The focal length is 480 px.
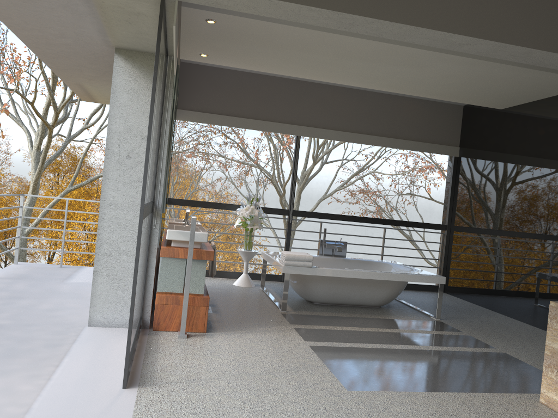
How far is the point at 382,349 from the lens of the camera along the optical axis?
13.7ft

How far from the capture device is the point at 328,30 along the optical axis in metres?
4.46

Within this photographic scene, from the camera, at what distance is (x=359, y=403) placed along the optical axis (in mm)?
2963

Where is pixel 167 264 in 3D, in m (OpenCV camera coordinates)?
(-0.95, 0.51, 4.12)

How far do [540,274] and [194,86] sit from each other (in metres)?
5.09

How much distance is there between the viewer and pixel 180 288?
13.6ft

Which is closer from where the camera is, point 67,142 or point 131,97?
point 131,97

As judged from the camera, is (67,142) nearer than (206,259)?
No

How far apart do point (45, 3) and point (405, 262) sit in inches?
305

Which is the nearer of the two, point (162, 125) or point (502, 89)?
point (162, 125)

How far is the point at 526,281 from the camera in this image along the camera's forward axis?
5971 millimetres

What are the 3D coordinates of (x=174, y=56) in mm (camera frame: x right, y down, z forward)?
(-757, -1074, 3506)

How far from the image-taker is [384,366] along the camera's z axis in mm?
3723

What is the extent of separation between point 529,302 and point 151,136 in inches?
202

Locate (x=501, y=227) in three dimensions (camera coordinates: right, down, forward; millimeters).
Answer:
(3005, 312, 6522)

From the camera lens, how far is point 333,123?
7.25 meters

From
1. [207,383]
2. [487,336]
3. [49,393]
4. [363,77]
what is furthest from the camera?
[363,77]

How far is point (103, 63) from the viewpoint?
4530mm

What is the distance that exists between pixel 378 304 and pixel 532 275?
190 centimetres

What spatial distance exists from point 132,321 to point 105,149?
1.71 metres

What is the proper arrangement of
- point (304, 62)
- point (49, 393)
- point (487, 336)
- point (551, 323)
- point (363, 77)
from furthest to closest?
1. point (363, 77)
2. point (304, 62)
3. point (487, 336)
4. point (551, 323)
5. point (49, 393)

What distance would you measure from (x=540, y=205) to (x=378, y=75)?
253 centimetres

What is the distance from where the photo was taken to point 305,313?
528 centimetres
